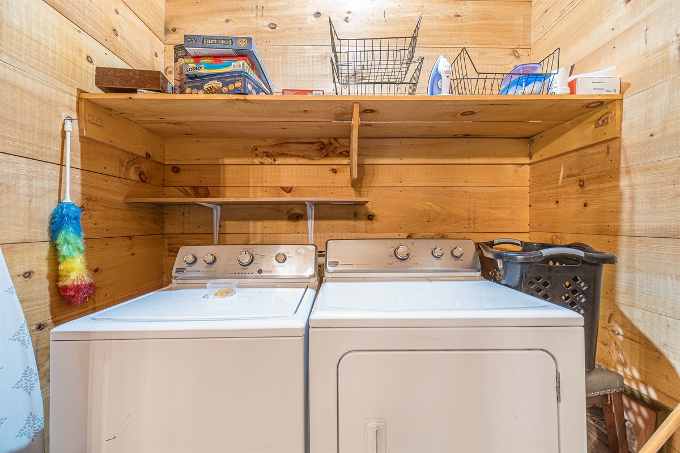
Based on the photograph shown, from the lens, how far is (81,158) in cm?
117

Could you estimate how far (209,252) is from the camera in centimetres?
138

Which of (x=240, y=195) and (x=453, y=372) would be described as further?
(x=240, y=195)

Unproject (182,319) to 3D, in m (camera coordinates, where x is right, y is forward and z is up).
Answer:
(-0.43, 0.84, -0.25)

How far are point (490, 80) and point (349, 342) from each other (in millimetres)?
1584

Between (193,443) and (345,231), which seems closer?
(193,443)

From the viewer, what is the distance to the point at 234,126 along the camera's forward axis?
4.99 ft

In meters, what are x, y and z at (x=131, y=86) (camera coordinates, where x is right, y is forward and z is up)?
(-0.79, 1.18, 0.54)

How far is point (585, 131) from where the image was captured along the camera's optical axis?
1304 millimetres

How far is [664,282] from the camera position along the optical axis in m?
0.98

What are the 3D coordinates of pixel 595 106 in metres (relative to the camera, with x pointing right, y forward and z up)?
(1.02, 1.23, 0.48)

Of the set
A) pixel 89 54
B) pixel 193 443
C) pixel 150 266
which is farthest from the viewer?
pixel 150 266

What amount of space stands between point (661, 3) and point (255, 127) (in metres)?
1.56

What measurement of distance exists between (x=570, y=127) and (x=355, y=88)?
1.01 meters

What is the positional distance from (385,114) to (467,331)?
98cm

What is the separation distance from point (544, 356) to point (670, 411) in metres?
0.56

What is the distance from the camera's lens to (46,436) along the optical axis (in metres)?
1.05

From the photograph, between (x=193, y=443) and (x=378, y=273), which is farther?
(x=378, y=273)

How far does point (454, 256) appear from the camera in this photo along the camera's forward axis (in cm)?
139

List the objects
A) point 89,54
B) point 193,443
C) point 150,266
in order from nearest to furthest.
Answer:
1. point 193,443
2. point 89,54
3. point 150,266

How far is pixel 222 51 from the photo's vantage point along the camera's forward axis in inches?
47.9

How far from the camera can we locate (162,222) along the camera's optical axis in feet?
5.61

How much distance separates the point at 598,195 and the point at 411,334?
1039mm
